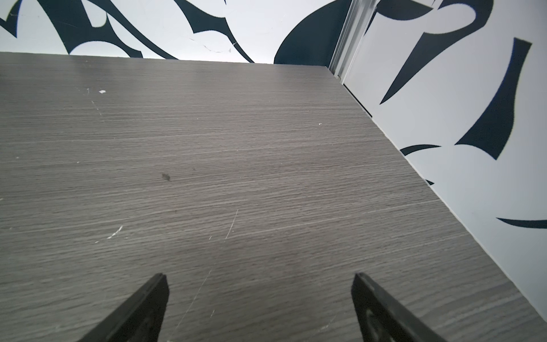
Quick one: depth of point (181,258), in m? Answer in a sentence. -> The distance from the camera to point (181,258) is 0.150 meters.
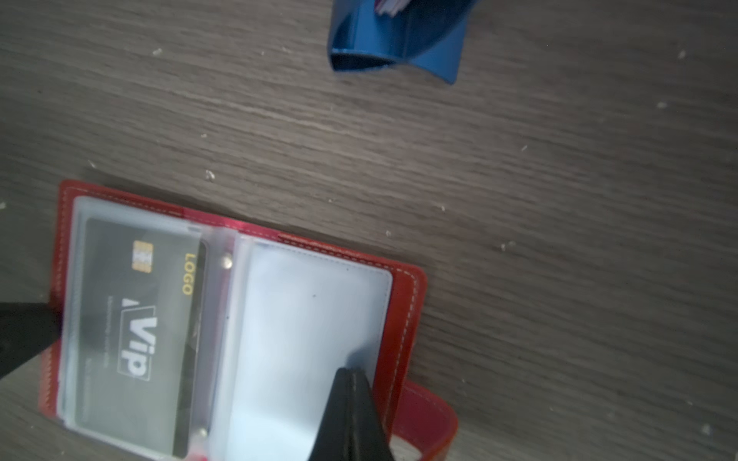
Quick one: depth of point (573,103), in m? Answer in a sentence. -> The distance from the camera to point (573,103) is 0.083 meters.
